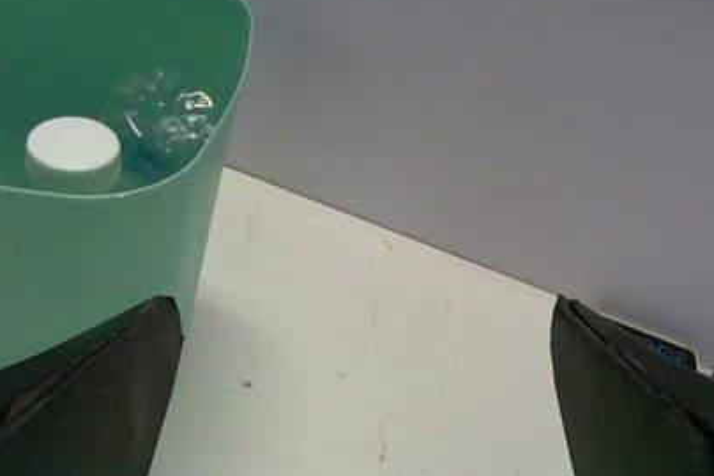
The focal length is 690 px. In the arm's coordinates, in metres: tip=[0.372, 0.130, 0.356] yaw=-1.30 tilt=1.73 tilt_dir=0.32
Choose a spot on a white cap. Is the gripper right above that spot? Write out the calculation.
White cap: pixel (73, 151)
Where the gripper would land: below the image
Gap right in the image ~ -0.116 m
Gap up in the image ~ 0.155 m
Image right, in the arm's axes = (cos(yaw), sin(yaw)) = (cos(-1.30), sin(-1.30)) = (0.267, -0.964)
Image up, in the arm's axes = (-sin(yaw), cos(yaw)) = (0.964, 0.267)
Move = gap right * image right + gap up * image up = -0.116 * (0.267, -0.964) + 0.155 * (0.964, 0.267) = (0.118, 0.153) m
Goal = tip + move = (0.372, 0.130) + (0.118, 0.153) = (0.490, 0.283) m
Length of the move = sqrt(0.118**2 + 0.153**2) = 0.193 m
Lined up (within 0.02 m)? 0.193 >= 0.02, so no
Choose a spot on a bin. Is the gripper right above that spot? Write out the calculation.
Bin: pixel (22, 264)
Where the gripper would land: below the image
Gap right in the image ~ -0.117 m
Gap up in the image ~ 0.099 m
Image right, in the arm's axes = (cos(yaw), sin(yaw)) = (cos(-1.30), sin(-1.30)) = (0.267, -0.964)
Image up, in the arm's axes = (-sin(yaw), cos(yaw)) = (0.964, 0.267)
Move = gap right * image right + gap up * image up = -0.117 * (0.267, -0.964) + 0.099 * (0.964, 0.267) = (0.064, 0.139) m
Goal = tip + move = (0.372, 0.130) + (0.064, 0.139) = (0.436, 0.269) m
Length of the move = sqrt(0.064**2 + 0.139**2) = 0.153 m
Lined up (within 0.02 m)? 0.153 >= 0.02, so no
